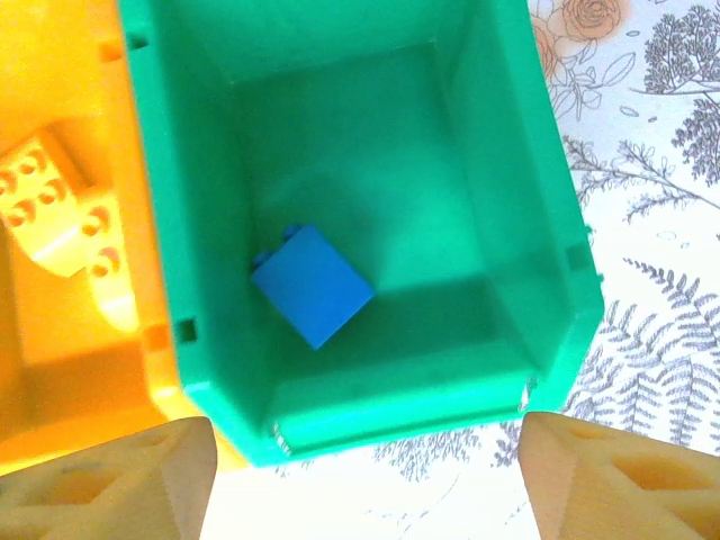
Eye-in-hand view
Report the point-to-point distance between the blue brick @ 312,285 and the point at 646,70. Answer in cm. 18.4 cm
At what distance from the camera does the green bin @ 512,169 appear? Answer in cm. Depth: 14.1 cm.
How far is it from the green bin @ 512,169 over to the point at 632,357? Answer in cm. I'd say 11.6 cm.
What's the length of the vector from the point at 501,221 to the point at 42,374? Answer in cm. Around 21.5 cm.
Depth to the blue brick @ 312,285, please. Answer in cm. Its depth is about 16.9 cm.
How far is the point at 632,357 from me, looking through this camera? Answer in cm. The depth is 19.6 cm.
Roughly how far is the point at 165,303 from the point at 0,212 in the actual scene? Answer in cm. The distance is about 12.2 cm.
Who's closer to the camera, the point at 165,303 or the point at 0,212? The point at 165,303, it seems.
